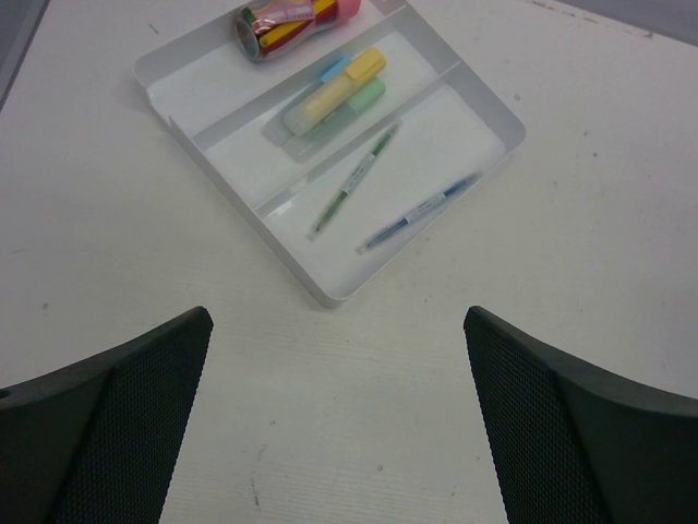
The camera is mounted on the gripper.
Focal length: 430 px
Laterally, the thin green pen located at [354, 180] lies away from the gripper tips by 0.01 metres to the right.
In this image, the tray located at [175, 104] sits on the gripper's left.
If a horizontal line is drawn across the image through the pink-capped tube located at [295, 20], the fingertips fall below it.
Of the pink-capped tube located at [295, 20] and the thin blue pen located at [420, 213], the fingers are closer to the thin blue pen.
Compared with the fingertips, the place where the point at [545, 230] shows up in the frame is higher.
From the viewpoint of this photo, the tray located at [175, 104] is 0.38 metres away.
